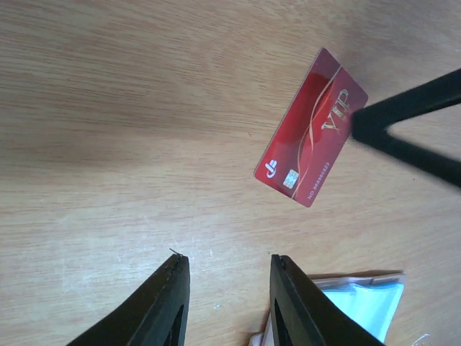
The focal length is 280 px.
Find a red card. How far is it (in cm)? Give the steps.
Location: (312, 132)
Edges: (280, 192), (346, 71)
Span in pixels = sqrt((346 - 280)**2 + (192 - 71)**2) = 138 px
Physical span ~ 8.5 cm
Depth = focal length * physical span / span in pixels = 280 * 8.5 / 138 = 17.2 cm
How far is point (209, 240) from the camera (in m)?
0.16
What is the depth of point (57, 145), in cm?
11.4
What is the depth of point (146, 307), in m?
0.06
